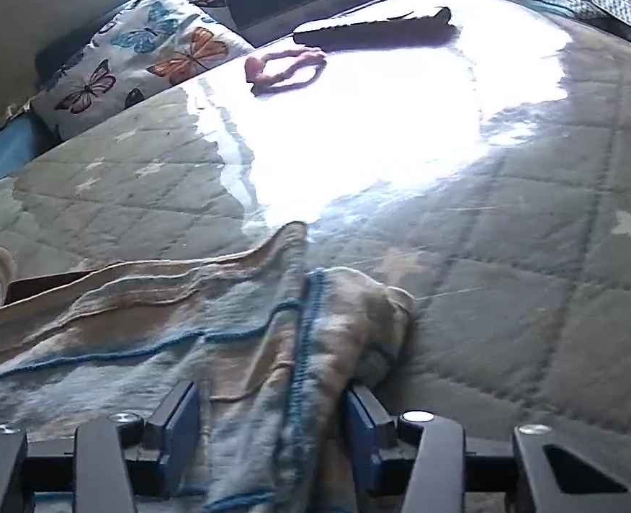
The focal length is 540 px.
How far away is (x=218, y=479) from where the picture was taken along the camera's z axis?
5.02 inches

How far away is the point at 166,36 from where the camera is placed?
57.45 inches

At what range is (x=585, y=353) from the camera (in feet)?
0.515

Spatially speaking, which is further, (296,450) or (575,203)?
(575,203)

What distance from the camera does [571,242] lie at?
0.639 feet

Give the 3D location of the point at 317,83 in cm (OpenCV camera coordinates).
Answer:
(0.3, -13.8, 41.5)

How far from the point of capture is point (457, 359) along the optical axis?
0.174 metres

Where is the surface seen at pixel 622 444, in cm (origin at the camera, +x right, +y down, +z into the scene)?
(8.9, 5.3, 12.9)

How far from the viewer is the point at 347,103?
0.361 metres

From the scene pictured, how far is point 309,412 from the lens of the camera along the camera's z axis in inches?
5.16

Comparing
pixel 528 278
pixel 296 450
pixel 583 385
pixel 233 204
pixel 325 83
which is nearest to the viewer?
pixel 296 450

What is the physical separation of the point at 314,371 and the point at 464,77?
10.49 inches

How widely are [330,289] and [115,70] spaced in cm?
150.5

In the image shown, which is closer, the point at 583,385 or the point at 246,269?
the point at 583,385

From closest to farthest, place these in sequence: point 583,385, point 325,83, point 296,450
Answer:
point 296,450
point 583,385
point 325,83

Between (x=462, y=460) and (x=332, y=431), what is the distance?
0.055m

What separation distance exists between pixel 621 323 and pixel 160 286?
0.175 m

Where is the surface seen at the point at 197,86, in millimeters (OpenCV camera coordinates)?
(-122, -180, 535)

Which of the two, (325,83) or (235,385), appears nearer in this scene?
(235,385)

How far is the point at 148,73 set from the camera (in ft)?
4.655

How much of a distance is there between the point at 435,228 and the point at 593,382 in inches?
4.03

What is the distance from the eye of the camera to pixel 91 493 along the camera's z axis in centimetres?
6.6

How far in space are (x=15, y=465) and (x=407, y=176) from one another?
0.758 feet
